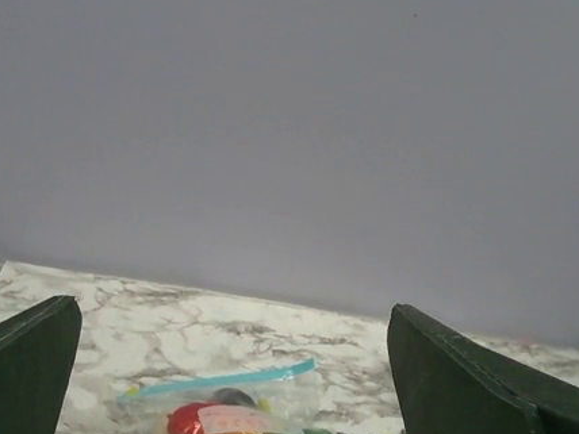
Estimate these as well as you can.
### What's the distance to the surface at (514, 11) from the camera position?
In this image, the depth of the surface at (514, 11) is roughly 0.749 m.

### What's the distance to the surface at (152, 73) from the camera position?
In this image, the depth of the surface at (152, 73) is roughly 0.713 m.

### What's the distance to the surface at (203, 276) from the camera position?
In this image, the depth of the surface at (203, 276) is roughly 0.882 m.

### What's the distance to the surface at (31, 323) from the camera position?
In this image, the depth of the surface at (31, 323) is roughly 0.114 m.

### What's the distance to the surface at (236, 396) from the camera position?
In this image, the depth of the surface at (236, 396) is roughly 0.617 m.

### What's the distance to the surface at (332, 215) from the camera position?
In this image, the depth of the surface at (332, 215) is roughly 0.863 m.

